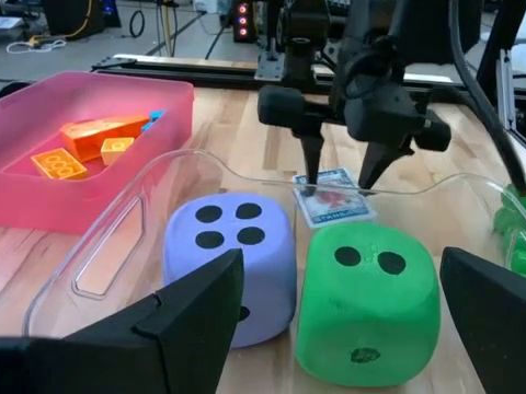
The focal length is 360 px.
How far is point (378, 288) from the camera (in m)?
0.194
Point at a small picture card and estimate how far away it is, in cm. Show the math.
Position in the image: (334, 201)
Edges: (297, 202), (357, 192)
Apparent size = √((357 − 297)² + (202 − 192)²) = 61 px
True size ≈ 7.2 cm
Depth = focal length × true size ÷ apparent size = 360 × 7.2 ÷ 61 = 42.5 cm
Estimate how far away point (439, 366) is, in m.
0.255
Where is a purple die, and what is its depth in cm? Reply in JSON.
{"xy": [269, 276], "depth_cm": 21.8}
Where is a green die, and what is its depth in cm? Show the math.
Position in the image: (367, 296)
Edges: (301, 296), (440, 315)
Apparent size = √((440 − 301)² + (315 − 296)²) = 140 px
True size ≈ 7.7 cm
Depth = focal length × true size ÷ apparent size = 360 × 7.7 ÷ 140 = 19.8 cm
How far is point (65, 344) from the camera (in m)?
0.040
